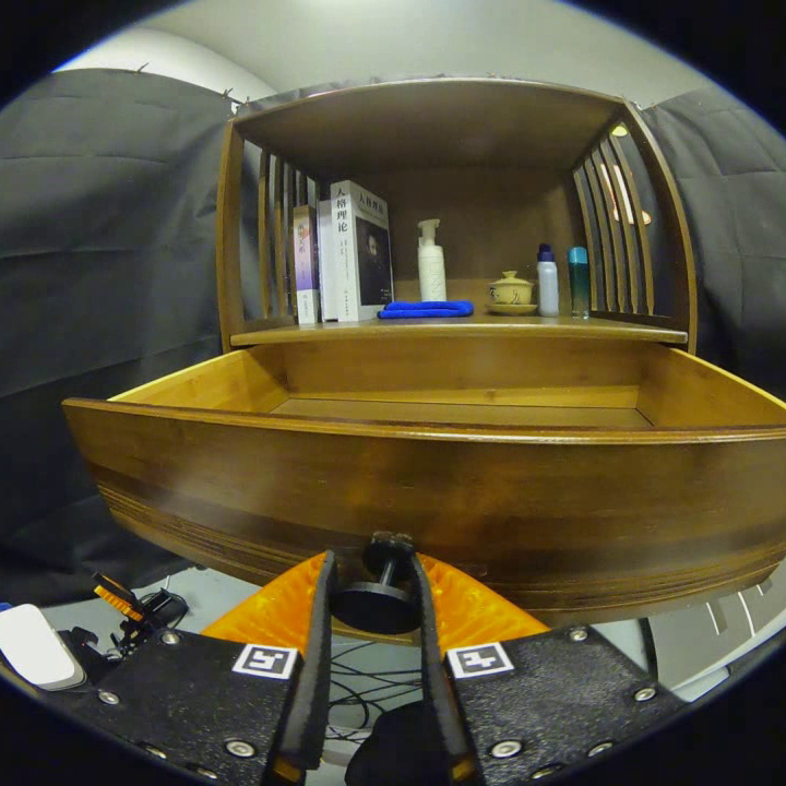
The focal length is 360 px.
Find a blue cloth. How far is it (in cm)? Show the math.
Pixel: (425, 309)
Endpoints: (381, 311), (474, 308)
Span in pixels = √((474 − 381)² + (311 − 308)²) = 93 px
Physical span ≈ 14.4 cm
Distance = focal length × physical span ÷ span in pixels = 360 × 14.4 ÷ 93 = 55.7 cm
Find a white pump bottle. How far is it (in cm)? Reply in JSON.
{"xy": [432, 263], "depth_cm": 54.5}
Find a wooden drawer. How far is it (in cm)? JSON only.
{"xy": [460, 491], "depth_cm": 12.9}
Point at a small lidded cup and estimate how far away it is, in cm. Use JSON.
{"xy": [511, 293], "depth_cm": 50.4}
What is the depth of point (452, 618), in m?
0.087
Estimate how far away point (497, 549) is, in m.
0.135
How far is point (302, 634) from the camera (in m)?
0.077
